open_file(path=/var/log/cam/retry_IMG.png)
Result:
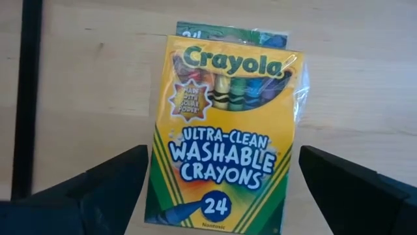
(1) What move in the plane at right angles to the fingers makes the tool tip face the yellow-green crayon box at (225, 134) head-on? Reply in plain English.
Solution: In the plane at right angles to the fingers, the tool must move to align with the yellow-green crayon box at (225, 134) by 0.0 cm to the left and 0.9 cm up.
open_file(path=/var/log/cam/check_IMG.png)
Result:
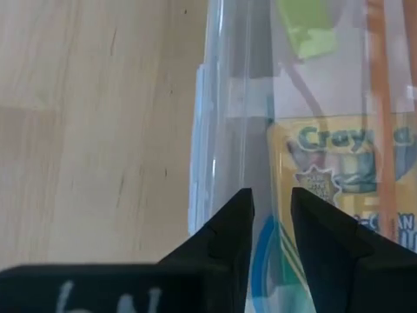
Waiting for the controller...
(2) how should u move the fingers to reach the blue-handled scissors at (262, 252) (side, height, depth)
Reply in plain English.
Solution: In the tool frame, the blue-handled scissors at (262, 252) are offset from the fingertips by 0.3 cm to the left, 4.2 cm down and 2.3 cm forward.
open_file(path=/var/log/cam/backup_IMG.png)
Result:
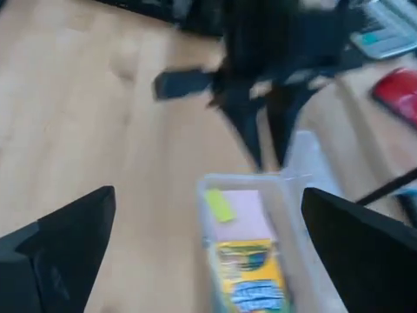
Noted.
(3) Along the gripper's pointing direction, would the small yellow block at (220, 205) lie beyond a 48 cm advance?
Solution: no
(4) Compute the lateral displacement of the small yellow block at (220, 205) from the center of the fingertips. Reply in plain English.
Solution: Measured left/right from the fingertips, the small yellow block at (220, 205) sits 4.3 cm to the right.
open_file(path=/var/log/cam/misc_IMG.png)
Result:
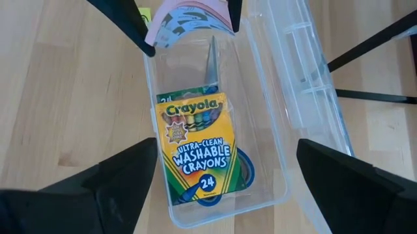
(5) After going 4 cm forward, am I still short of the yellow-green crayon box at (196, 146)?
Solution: yes
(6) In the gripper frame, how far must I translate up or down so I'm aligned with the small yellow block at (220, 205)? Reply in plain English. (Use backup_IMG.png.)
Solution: In the wrist view, the vertical jog that puts the tool tip in line with the small yellow block at (220, 205) is 13.7 cm down.
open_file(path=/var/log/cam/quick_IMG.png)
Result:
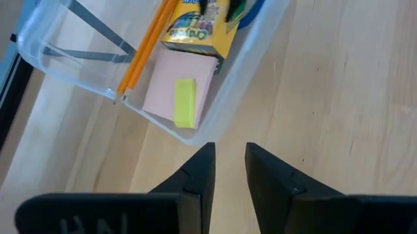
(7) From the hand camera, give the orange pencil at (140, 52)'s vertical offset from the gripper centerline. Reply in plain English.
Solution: According to the wrist camera, the orange pencil at (140, 52) sits relative to the claw's center line at 4.6 cm up.
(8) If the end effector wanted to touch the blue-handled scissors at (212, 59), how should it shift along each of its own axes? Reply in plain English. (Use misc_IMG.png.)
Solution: To bring the fingertips to the blue-handled scissors at (212, 59), the gripper must move 0.2 cm to the left, 2.9 cm up and 18.2 cm forward.
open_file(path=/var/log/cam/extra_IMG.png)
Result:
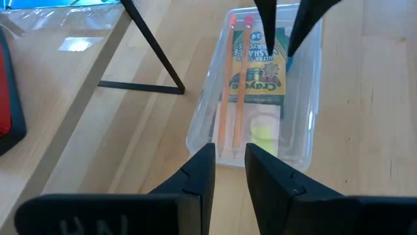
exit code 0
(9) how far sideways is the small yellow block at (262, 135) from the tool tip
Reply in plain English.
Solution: The side-to-side move that centers the gripper on the small yellow block at (262, 135) is 4.9 cm to the right.
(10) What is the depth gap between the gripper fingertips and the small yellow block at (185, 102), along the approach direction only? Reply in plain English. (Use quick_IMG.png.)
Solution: Along the tool axis, the small yellow block at (185, 102) sits beyond the tool tip by 12.0 cm.
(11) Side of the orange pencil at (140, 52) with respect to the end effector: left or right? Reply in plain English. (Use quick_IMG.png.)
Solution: Relative to my fingers, the orange pencil at (140, 52) is on my left.
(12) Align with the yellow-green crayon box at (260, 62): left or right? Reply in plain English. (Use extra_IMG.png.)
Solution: Relative to my fingers, the yellow-green crayon box at (260, 62) is on my right.
